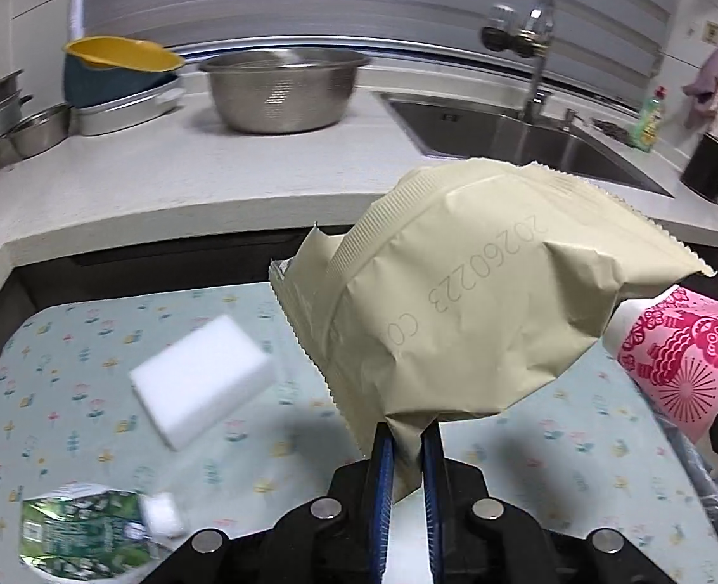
Query: Depth check: is the surface at (x=226, y=469) in front of the surface at (x=349, y=319) from the camera's point of view? Return a boolean.
Result: false
Query: Depth check: is the surface at (x=711, y=266) in front of the surface at (x=386, y=351) from the camera's point of view? Return a boolean.
Result: false
Query: Depth check: is the surface at (x=583, y=531) in front of the surface at (x=211, y=262) from the camera's point of view? Return a boolean.
Result: true
Query: What's the camera's distance to the surface at (x=308, y=383)? Answer in meters. Digits only.
Result: 0.303
